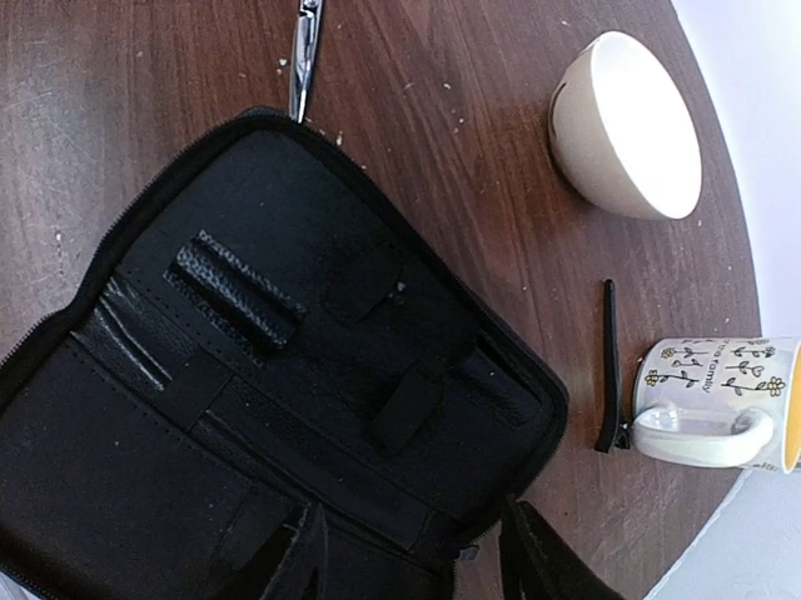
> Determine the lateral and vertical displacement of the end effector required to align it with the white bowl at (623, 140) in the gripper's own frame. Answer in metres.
Aligning the claw with the white bowl at (623, 140) in the gripper frame takes 0.107 metres to the right and 0.085 metres up.
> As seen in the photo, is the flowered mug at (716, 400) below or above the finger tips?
In the photo, the flowered mug at (716, 400) is above the finger tips.
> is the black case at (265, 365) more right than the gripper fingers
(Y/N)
N
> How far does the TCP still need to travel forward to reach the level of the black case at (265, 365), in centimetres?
Estimated 7.1 centimetres.
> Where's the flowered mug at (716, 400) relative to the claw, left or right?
Right.
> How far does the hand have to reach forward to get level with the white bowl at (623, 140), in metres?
Around 0.138 metres to go.
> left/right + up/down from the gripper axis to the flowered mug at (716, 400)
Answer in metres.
You'd move 0.187 metres to the right and 0.054 metres down.
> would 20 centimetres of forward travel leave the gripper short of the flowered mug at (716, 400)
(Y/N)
N
